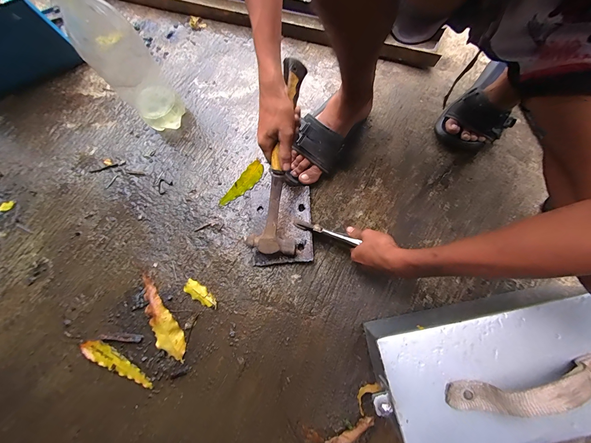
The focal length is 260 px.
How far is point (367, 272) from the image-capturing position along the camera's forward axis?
0.52m

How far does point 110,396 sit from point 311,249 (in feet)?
1.53

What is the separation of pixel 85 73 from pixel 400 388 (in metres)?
0.91

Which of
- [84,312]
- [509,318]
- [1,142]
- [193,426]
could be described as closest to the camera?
[509,318]

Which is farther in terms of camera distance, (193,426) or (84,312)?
(84,312)

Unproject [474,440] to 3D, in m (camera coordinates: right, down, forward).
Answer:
(0.225, 0.274, 0.326)

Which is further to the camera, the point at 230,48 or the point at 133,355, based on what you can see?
the point at 230,48

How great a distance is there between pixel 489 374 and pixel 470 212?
12.23 inches

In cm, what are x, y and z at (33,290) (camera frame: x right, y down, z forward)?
(-53.1, 14.1, 52.8)

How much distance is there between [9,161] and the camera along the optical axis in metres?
0.58

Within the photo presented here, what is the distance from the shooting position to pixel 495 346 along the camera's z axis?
1.137 feet

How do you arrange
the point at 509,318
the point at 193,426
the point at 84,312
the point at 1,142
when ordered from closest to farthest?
the point at 509,318 < the point at 193,426 < the point at 84,312 < the point at 1,142

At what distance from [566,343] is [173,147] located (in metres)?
0.76

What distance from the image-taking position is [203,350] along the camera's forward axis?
49.6 centimetres

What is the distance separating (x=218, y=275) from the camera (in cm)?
52.2

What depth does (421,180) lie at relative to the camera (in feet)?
1.82

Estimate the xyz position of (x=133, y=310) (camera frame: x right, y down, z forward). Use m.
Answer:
(-0.320, 0.175, 0.513)

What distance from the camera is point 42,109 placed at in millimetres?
607

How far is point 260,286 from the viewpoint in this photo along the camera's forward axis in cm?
51.4

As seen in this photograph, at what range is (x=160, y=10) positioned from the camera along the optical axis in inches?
26.40

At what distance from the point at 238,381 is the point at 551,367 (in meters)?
0.47

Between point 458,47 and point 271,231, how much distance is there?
697 millimetres
